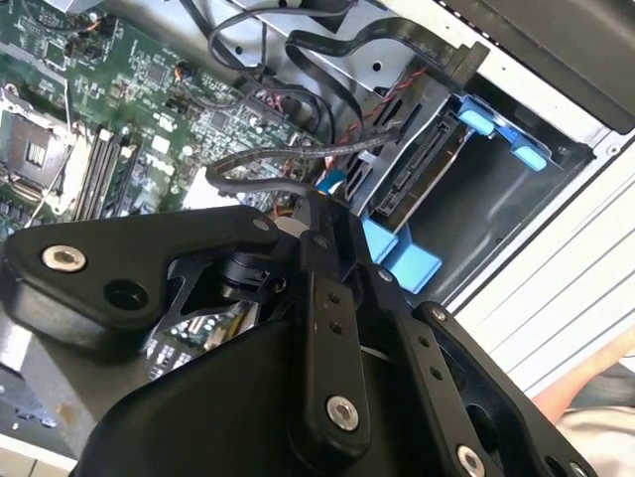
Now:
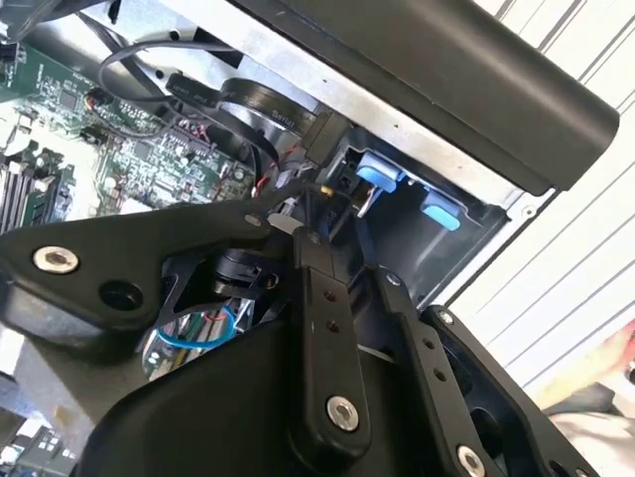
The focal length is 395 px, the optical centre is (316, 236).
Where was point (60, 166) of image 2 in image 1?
[142, 135]
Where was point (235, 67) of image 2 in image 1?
[334, 31]
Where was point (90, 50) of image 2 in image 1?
[178, 27]
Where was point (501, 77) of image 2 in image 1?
[601, 22]
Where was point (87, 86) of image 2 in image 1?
[174, 60]
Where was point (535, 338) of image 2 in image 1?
[577, 314]
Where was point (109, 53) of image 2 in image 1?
[195, 30]
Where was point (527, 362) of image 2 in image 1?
[568, 338]
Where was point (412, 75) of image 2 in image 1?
[523, 21]
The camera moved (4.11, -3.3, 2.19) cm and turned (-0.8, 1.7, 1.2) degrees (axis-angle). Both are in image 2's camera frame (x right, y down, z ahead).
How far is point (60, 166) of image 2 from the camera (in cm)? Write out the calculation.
In image 1: (142, 135)
Lens distortion: small
Without the rotation = (142, 135) rotated by (0.8, -1.7, -1.2) degrees = (125, 132)
Disparity in x = 125 − 60 = 65 px
Pixels from centre = 125 − 316 = -191 px
Depth = (focal length × move right − pixels from centre × move ahead) ÷ disparity = (395 × 4.11 − (-191) × 2.19) ÷ 65 = (1623.45 − (-418.29)) ÷ 65 = 2041.74 ÷ 65 = 31.4 cm
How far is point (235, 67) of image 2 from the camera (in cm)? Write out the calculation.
In image 1: (334, 31)
Lens distortion: small
Without the rotation = (334, 31) rotated by (0.8, -1.7, -1.2) degrees = (318, 24)
Disparity in x = 318 − 235 = 83 px
Pixels from centre = 318 − 316 = 2 px
Depth = (focal length × move right − pixels from centre × move ahead) ÷ disparity = (395 × 4.11 − 2 × 2.19) ÷ 83 = (1623.45 − 4.38) ÷ 83 = 1619.07 ÷ 83 = 19.5 cm
